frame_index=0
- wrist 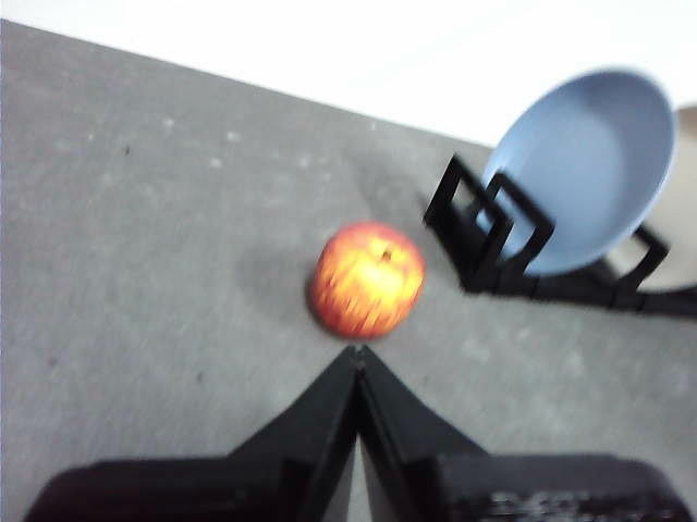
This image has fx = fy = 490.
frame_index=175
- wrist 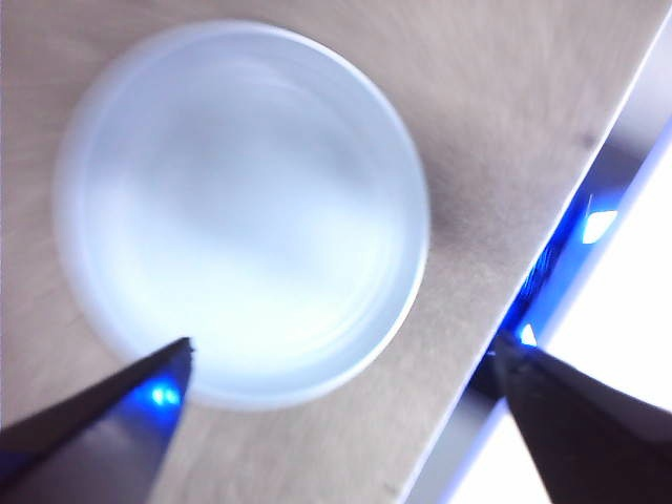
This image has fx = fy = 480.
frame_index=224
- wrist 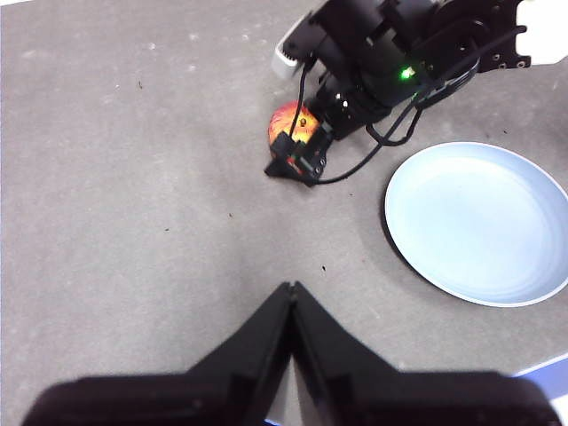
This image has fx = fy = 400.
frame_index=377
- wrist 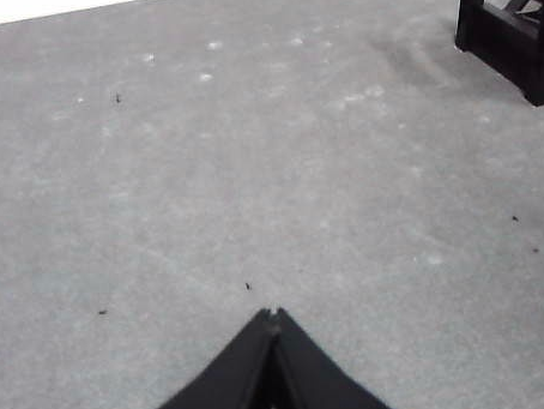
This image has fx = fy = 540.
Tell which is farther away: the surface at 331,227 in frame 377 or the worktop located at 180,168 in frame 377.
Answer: the worktop located at 180,168 in frame 377
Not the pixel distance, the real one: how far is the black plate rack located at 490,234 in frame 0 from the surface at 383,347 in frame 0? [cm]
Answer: approximately 14.5cm
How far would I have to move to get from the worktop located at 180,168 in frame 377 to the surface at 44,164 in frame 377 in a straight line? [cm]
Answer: approximately 10.1cm
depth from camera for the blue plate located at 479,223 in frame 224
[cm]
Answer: approximately 43.9cm
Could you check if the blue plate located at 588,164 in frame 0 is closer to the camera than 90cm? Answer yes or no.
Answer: yes
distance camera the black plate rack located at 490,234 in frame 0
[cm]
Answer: approximately 41.6cm
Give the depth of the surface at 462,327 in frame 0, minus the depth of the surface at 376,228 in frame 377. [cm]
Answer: 9.9cm
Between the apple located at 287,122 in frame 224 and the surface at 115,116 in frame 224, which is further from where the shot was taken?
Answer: the surface at 115,116 in frame 224
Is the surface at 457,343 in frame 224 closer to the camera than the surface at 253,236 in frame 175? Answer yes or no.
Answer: no
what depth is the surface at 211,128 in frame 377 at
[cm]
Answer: approximately 40.0cm
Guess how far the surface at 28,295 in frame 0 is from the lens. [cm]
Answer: approximately 27.8cm
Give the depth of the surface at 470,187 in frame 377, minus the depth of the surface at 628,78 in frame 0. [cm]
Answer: -12.3cm
